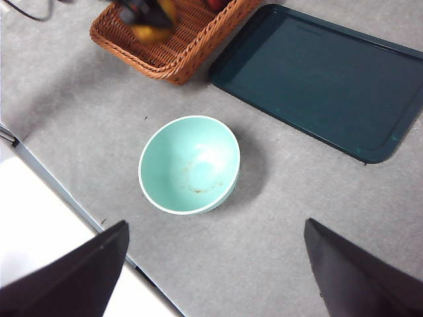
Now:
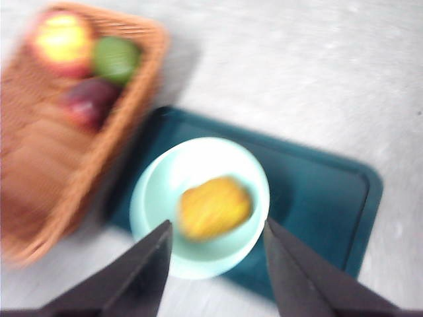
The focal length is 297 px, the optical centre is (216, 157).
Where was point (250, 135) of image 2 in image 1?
[337, 32]
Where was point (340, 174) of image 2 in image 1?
[409, 64]
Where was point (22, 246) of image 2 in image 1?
[155, 68]
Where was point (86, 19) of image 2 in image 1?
out of view
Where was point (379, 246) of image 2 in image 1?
out of view
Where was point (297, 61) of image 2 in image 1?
out of view
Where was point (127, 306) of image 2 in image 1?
on the gripper
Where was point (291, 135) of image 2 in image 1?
[373, 36]
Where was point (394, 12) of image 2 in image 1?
out of view
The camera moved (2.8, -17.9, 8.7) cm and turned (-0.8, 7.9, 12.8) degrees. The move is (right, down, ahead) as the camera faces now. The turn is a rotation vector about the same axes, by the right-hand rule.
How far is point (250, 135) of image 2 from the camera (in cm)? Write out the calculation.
Same point in image 1: (337, 32)
Lens distortion: small
Corrected for the turn = (337, 32) rotated by (0.8, -7.9, -12.8) degrees = (263, 13)
Disparity in y = 13 - 135 = -122 px
Pixels from centre = 13 - 157 = -144 px
Depth = (focal length * move down - pixels from centre * move ahead) / disparity = (297 * (-17.9) - (-144) * 8.7) / (-122) = (-5316.3 - (-1252.8)) / (-122) = -4063.5 / (-122) = 33.3 cm
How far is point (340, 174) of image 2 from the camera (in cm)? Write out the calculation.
Same point in image 1: (409, 64)
Lens distortion: small
Corrected for the turn = (409, 64) rotated by (0.8, -7.9, -12.8) degrees = (333, 33)
Disparity in y = 33 - 174 = -141 px
Pixels from centre = 33 - 157 = -124 px
Depth = (focal length * move down - pixels from centre * move ahead) / disparity = (297 * (-17.9) - (-124) * 8.7) / (-141) = (-5316.3 - (-1078.8)) / (-141) = -4237.5 / (-141) = 30.1 cm
